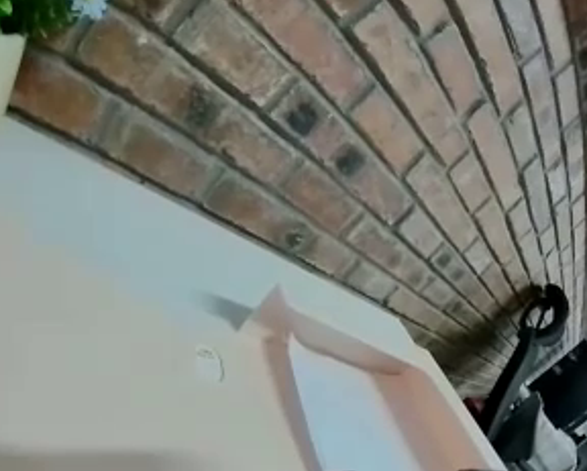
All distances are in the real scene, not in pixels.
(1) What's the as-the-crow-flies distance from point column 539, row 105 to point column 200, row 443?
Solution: Estimated: 0.584 m.
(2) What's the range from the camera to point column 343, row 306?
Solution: I'd say 0.433 m.
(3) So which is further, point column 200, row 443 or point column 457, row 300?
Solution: point column 457, row 300
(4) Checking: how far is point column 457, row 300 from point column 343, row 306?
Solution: My estimate is 0.358 m.
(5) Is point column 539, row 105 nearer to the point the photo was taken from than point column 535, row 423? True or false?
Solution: true
